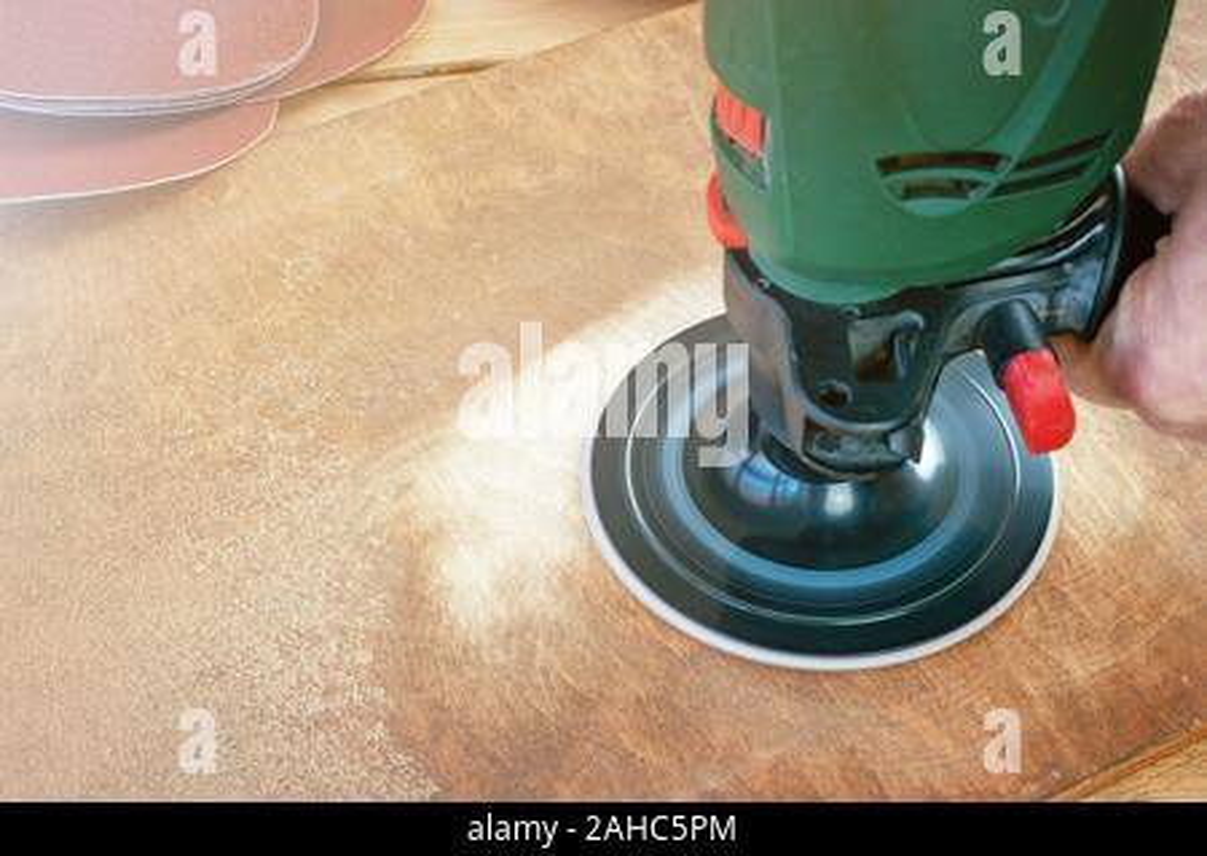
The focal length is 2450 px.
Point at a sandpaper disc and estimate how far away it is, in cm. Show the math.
Position in the image: (816, 532)
Edges: (586, 495), (1047, 548)
Size in pixels = sqrt((1047 - 586)**2 + (548 - 495)**2) = 464 px
Physical size ~ 12.8 cm
Depth = focal length * physical size / size in pixels = 2450 * 12.8 / 464 = 67.6 cm
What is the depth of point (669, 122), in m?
0.808
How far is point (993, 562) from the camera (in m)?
0.673
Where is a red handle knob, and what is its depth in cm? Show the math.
Position in the image: (1039, 401)
Edges: (1025, 352), (1058, 449)
Size in pixels = sqrt((1058 - 1025)**2 + (449 - 352)**2) = 102 px
Physical size ~ 2.5 cm
Depth = focal length * physical size / size in pixels = 2450 * 2.5 / 102 = 60.0 cm
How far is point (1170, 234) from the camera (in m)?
0.605
